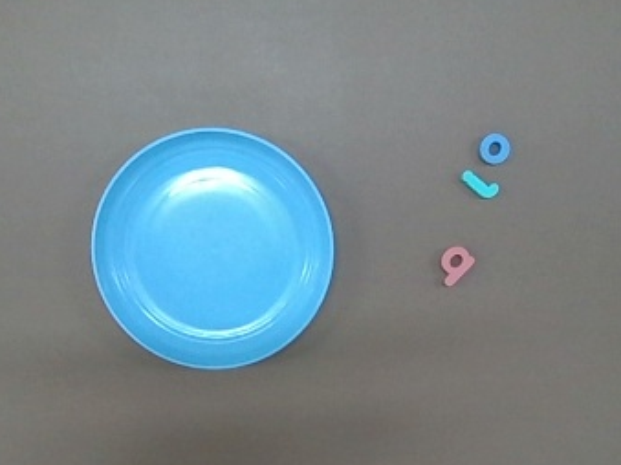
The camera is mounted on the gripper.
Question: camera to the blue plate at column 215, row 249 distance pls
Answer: 59.9 centimetres.

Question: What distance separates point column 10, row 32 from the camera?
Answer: 57.7 centimetres.

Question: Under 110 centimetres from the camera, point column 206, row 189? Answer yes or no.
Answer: Yes.

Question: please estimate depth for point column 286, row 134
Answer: 60.2 centimetres.

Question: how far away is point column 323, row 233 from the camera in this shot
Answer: 58.9 centimetres.

